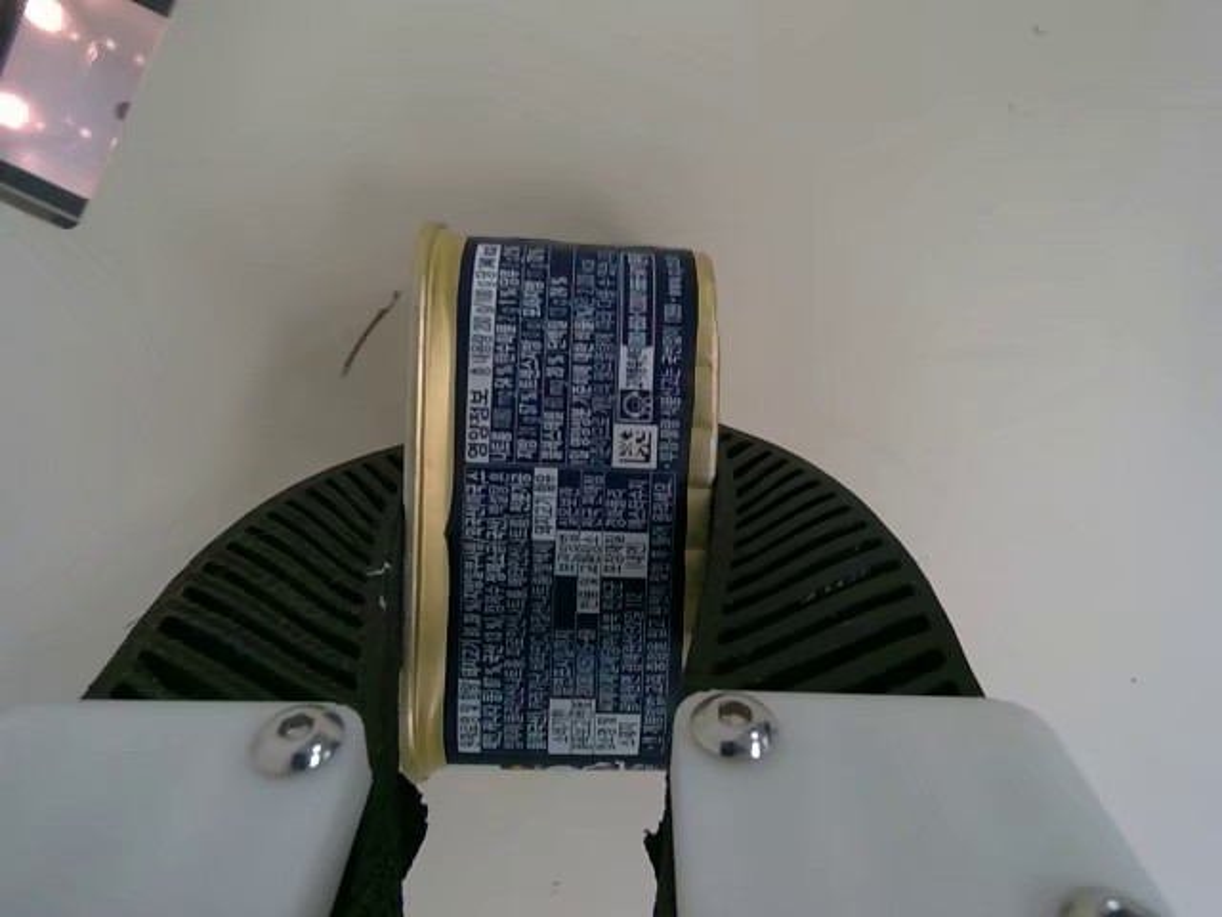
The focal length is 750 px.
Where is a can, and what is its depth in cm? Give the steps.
Location: (562, 449)
Opposite edges: (550, 765), (567, 242)
Size in the image = sqrt((567 - 550)^2 + (765 - 242)^2) = 523 px
True size ≈ 8.0 cm
Distance from the camera = focal length * true size / size in the image = 750 * 8.0 / 523 = 11.5 cm
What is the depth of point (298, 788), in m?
0.062
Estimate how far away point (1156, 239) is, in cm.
19.4
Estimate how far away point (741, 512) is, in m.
0.110
